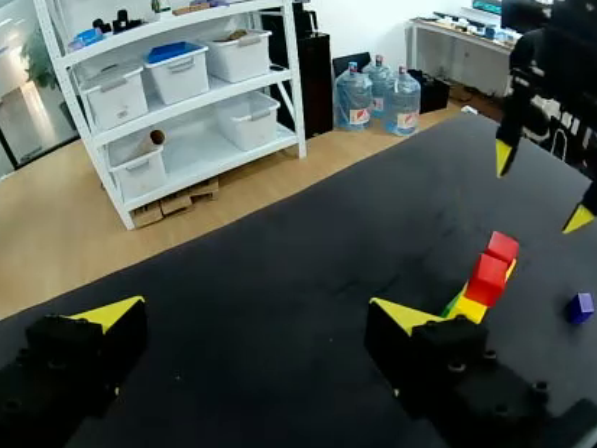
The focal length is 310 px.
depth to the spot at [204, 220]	155 cm
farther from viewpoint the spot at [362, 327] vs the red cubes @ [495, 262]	the spot at [362, 327]
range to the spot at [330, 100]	194 cm
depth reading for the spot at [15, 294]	114 cm
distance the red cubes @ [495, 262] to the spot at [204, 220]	148 cm
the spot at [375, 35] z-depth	207 cm
